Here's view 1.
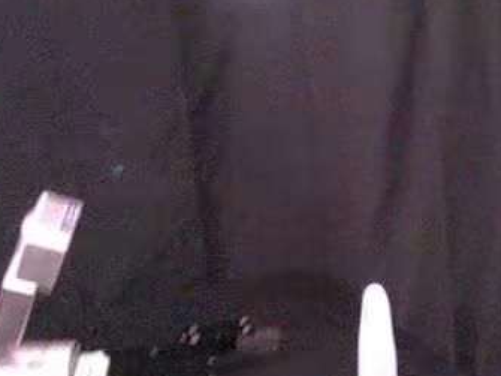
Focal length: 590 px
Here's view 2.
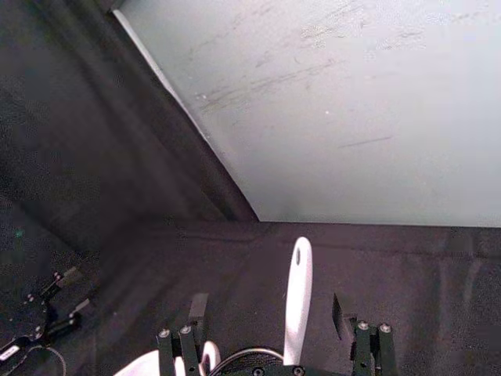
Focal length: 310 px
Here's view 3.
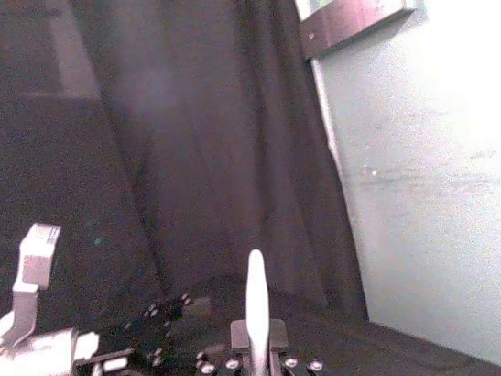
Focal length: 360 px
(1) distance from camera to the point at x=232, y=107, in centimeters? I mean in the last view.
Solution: 86.5
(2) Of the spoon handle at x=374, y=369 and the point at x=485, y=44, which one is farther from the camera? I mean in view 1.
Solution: point at x=485, y=44
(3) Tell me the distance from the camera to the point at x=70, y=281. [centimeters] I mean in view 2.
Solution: 46.7
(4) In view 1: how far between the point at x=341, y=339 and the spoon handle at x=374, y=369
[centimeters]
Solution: 59.8
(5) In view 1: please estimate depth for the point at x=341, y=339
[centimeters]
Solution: 72.3
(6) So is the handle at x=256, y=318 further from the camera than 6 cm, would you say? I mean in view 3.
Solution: yes
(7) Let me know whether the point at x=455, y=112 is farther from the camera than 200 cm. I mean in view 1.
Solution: no
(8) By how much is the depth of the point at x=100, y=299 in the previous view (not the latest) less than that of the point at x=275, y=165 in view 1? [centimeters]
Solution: 27.6
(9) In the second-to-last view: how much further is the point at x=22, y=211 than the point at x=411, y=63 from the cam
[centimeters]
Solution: 24.7
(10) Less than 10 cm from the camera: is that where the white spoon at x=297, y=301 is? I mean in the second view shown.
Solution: no
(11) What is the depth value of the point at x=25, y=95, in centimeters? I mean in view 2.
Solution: 74.2
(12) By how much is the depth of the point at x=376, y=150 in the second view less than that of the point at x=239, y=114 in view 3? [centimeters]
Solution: 20.4
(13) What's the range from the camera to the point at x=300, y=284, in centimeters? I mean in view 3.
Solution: 92.6
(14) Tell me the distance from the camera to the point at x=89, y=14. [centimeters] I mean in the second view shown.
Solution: 76.0
